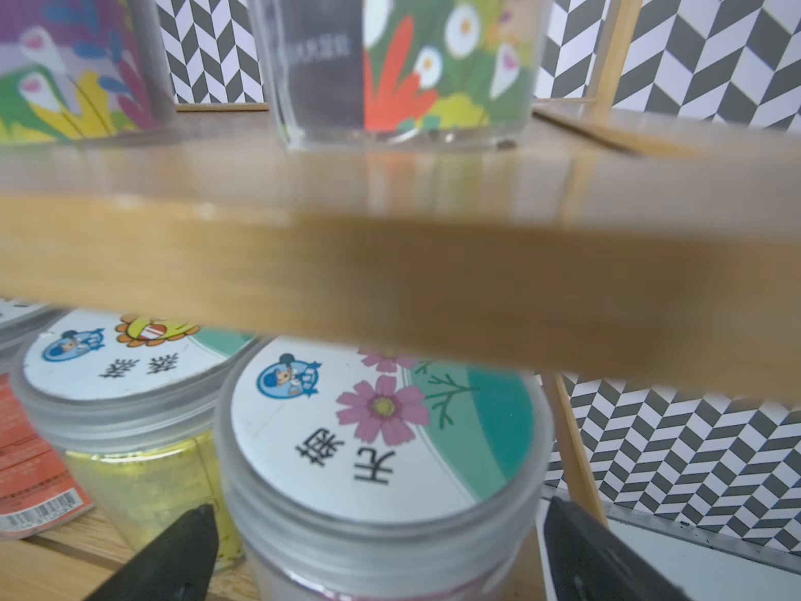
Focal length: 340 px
Aligning the claw with the seed container located at (380, 426) in the gripper's own frame takes 0.4 cm to the right and 3.1 cm up.
From where the picture was taken, the seed container located at (380, 426) is about 8.2 cm away.
